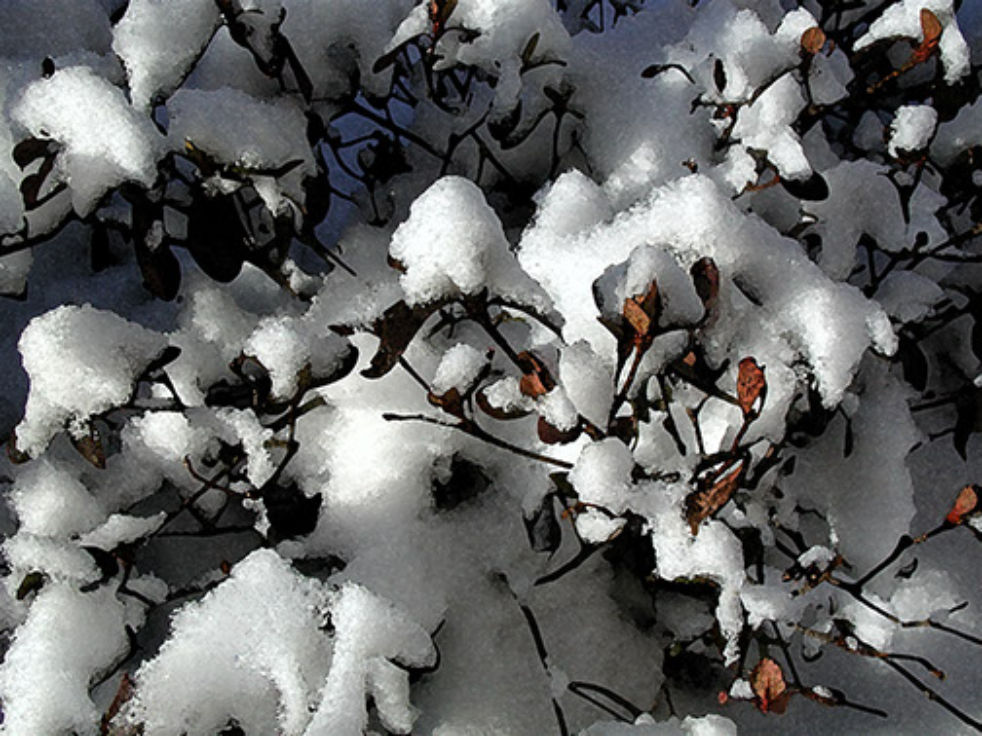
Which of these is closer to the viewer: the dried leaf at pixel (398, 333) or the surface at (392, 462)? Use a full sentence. Out of the dried leaf at pixel (398, 333) and the surface at (392, 462), closest to the camera is the dried leaf at pixel (398, 333).
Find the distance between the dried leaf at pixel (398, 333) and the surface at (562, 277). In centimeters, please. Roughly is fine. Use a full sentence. The direct distance between the dried leaf at pixel (398, 333) and the surface at (562, 277) works out to 8 centimeters.
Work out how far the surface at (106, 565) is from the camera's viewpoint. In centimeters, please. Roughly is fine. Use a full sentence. The surface at (106, 565) sits 66 centimeters from the camera.
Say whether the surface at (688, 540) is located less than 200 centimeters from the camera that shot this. Yes
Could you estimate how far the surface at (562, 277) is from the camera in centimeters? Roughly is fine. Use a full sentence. The picture puts the surface at (562, 277) at a depth of 65 centimeters.
